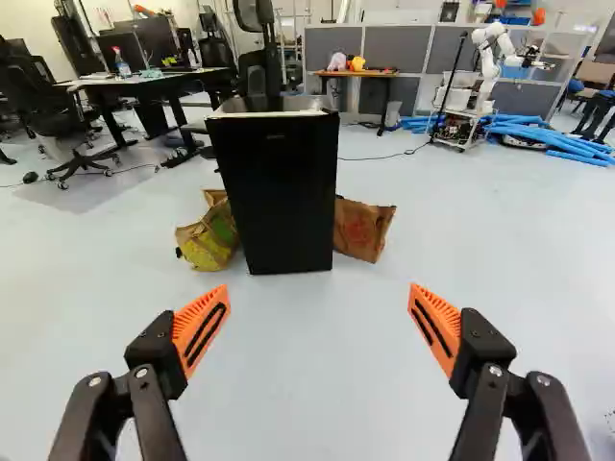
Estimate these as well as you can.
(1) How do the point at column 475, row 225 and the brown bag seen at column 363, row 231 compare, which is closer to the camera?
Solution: That's the brown bag seen at column 363, row 231.
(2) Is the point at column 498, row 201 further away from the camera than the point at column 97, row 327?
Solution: yes
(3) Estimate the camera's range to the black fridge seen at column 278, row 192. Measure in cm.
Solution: The black fridge seen at column 278, row 192 sits about 96 cm away.
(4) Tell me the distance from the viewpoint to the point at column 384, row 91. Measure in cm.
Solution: Roughly 320 cm.
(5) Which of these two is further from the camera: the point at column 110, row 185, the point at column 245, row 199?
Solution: The point at column 110, row 185, by depth.
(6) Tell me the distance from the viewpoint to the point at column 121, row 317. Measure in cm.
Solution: The camera is 108 cm from the point at column 121, row 317.
